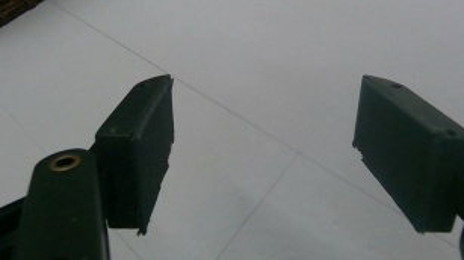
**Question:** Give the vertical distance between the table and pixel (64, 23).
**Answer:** 0.0 centimeters

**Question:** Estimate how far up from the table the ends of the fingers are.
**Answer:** 7.8 centimeters

